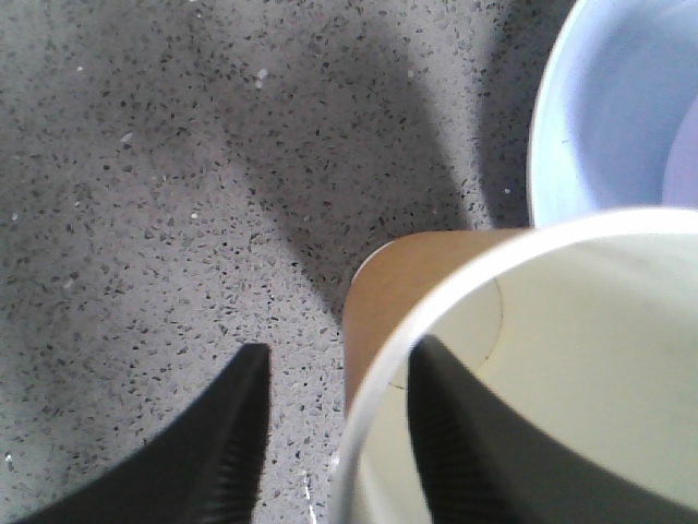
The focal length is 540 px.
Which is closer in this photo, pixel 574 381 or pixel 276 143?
pixel 574 381

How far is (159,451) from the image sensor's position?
0.247 ft

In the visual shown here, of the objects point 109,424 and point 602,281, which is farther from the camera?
point 109,424

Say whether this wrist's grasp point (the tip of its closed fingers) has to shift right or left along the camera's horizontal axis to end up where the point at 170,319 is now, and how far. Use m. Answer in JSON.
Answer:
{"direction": "left", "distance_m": 0.061}

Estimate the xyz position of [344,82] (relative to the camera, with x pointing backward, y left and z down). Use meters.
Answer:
(-0.203, -0.002, -0.058)

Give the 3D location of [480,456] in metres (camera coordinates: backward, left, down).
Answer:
(-0.074, -0.019, 0.030)

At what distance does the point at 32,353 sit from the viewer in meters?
0.191

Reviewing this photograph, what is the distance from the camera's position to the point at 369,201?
20.3cm

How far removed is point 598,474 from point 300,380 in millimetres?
140

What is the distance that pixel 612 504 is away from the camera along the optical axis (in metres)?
0.061

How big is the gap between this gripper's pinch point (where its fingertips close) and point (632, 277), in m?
0.069

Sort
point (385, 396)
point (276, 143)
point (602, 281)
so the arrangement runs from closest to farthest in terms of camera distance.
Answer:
point (602, 281), point (385, 396), point (276, 143)

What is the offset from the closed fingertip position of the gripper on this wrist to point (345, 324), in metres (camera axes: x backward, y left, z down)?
(-0.062, -0.002, -0.001)

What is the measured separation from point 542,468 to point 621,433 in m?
0.076

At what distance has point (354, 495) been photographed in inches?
4.53

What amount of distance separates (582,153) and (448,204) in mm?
50

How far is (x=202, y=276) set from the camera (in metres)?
0.197

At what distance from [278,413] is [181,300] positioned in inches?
2.13

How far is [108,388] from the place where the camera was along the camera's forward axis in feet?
0.633

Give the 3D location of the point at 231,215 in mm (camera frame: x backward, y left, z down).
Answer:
(-198, 39, -8)

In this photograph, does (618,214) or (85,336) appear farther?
(85,336)

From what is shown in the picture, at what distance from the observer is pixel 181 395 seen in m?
0.195

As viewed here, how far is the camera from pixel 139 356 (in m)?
0.194

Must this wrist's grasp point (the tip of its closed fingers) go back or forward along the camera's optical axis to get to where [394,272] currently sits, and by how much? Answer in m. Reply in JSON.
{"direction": "forward", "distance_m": 0.025}

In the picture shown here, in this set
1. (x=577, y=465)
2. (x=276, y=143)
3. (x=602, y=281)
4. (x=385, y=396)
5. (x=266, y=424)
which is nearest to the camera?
(x=577, y=465)

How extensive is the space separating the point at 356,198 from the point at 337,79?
0.045m

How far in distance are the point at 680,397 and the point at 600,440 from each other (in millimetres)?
23
